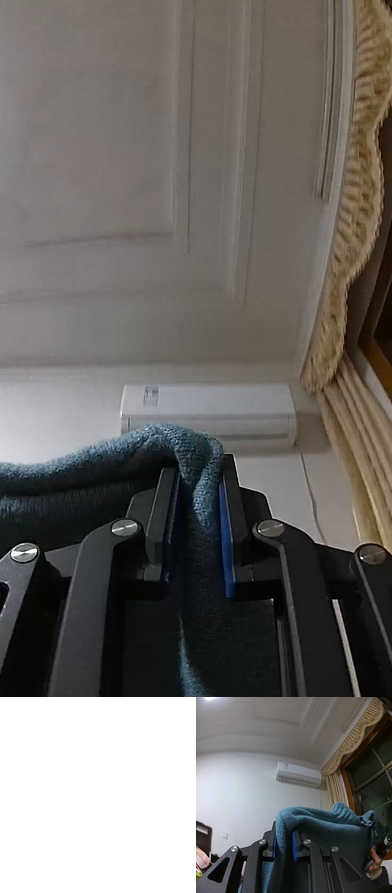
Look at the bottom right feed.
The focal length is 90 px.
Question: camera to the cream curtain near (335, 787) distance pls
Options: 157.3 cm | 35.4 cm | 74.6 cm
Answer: 157.3 cm

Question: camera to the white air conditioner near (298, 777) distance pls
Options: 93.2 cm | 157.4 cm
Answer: 157.4 cm

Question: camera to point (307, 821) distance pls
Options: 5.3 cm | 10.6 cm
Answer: 10.6 cm

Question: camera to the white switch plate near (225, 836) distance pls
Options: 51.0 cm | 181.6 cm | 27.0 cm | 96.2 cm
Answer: 96.2 cm

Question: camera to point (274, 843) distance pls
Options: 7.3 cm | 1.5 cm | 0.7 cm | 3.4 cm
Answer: 7.3 cm

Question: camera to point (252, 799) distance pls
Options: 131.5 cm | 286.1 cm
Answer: 131.5 cm

